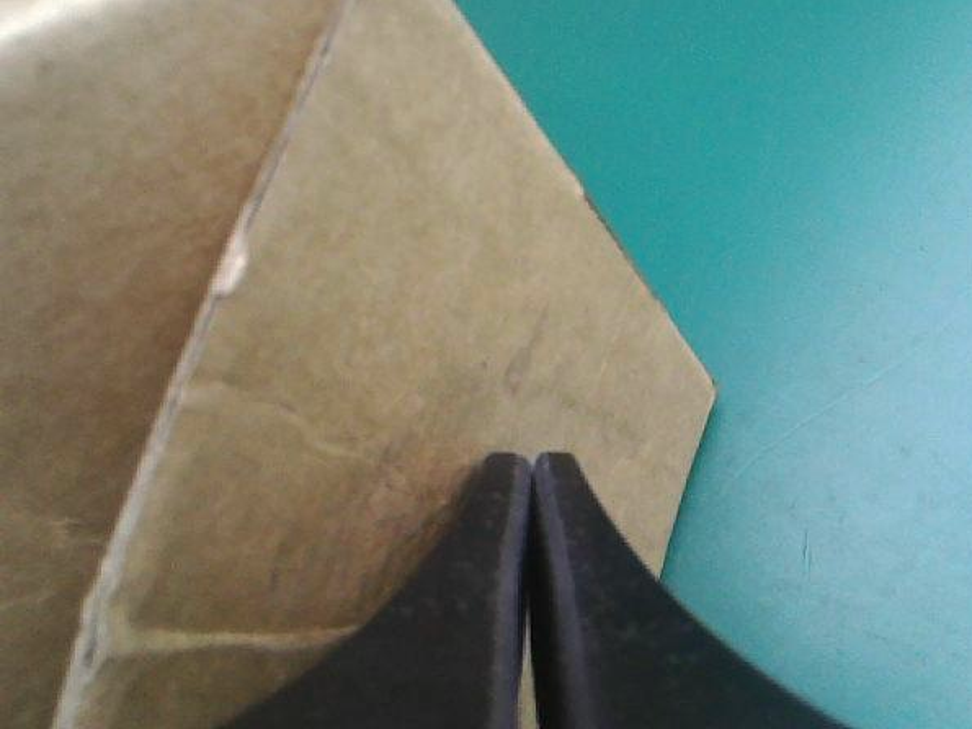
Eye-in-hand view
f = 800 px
EE-frame delta to the teal-green cover located at (851, 188): right by 10.3 centimeters, up by 1.5 centimeters, forward by 15.1 centimeters
